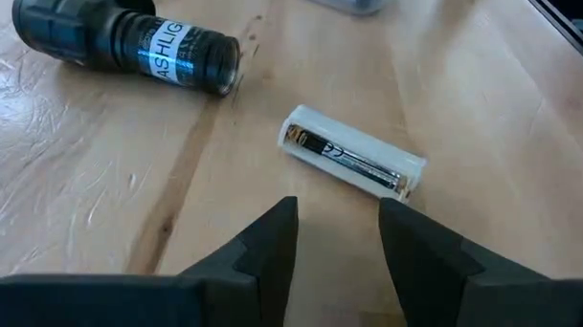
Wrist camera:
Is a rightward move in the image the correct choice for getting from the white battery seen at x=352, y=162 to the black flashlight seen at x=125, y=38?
no

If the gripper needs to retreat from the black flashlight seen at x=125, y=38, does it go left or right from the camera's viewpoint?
right

